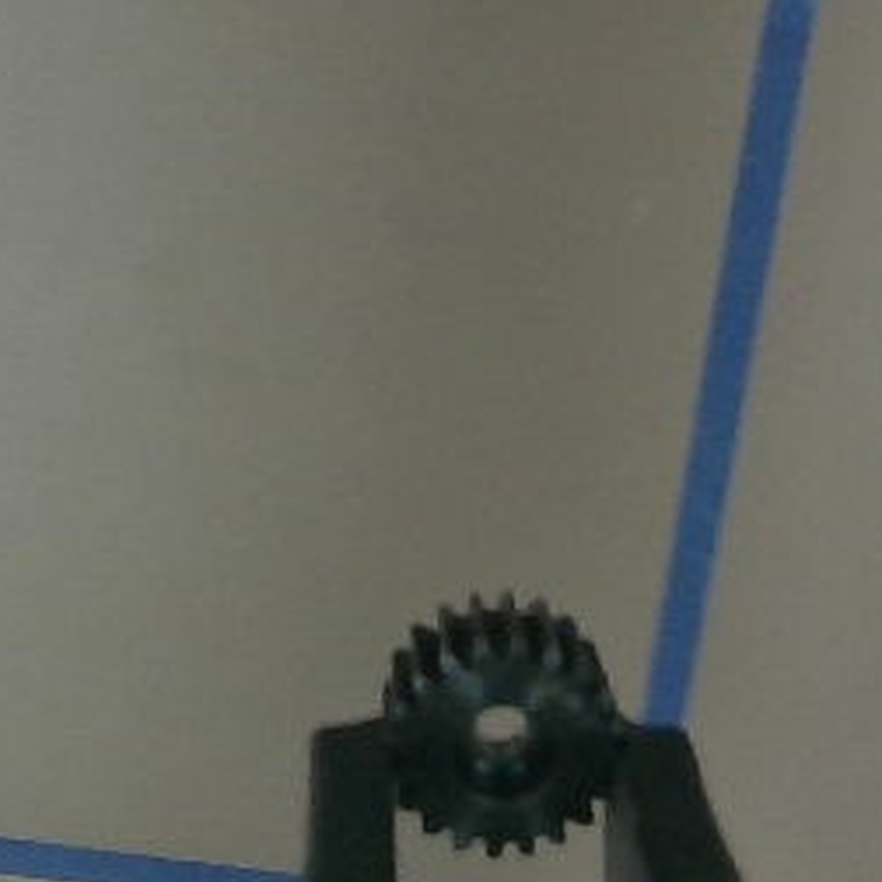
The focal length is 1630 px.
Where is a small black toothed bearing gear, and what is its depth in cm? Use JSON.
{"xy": [505, 733], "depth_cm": 17.0}
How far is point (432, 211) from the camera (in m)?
0.337
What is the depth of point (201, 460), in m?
0.356
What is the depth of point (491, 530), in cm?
35.7
